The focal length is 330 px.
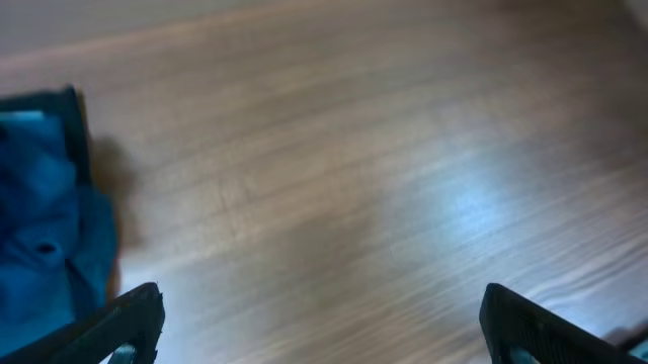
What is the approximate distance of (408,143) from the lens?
1.754 ft

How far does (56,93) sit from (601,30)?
3.312ft

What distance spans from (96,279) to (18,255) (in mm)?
88

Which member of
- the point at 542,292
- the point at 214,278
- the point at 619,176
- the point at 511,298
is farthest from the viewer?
the point at 619,176

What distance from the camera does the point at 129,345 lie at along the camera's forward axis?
8.2cm

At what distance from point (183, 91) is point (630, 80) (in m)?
0.85

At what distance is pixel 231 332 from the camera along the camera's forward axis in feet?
1.36

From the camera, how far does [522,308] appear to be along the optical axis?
0.08m

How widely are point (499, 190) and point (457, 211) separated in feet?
0.29

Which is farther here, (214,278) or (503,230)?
(503,230)

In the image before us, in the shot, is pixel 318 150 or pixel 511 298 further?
pixel 318 150

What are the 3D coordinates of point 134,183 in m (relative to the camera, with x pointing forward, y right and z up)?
(0.450, -0.262, -0.001)

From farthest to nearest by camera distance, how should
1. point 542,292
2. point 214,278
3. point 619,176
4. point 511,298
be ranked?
point 619,176
point 542,292
point 214,278
point 511,298

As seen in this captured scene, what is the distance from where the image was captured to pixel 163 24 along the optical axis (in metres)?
0.53

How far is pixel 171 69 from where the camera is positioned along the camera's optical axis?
1.665 feet

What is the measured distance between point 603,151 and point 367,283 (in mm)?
513

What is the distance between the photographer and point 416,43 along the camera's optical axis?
59.8 centimetres

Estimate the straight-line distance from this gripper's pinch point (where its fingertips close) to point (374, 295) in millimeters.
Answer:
388

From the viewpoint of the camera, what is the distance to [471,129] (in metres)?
0.56

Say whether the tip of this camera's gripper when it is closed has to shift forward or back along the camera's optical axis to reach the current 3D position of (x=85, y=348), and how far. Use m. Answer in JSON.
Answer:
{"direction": "back", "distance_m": 0.030}

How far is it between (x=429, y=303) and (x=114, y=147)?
498 millimetres

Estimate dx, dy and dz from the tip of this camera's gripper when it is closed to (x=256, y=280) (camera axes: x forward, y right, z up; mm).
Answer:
(343, -90, -97)

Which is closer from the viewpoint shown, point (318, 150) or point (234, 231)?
point (234, 231)

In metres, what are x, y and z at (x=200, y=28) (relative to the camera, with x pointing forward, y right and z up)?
(0.536, -0.203, 0.253)

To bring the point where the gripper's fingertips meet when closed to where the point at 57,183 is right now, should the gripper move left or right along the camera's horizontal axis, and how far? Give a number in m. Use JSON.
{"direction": "left", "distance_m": 0.277}

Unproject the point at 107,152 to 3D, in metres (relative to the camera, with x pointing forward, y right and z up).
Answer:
(0.456, -0.303, 0.043)

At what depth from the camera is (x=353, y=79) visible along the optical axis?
554mm
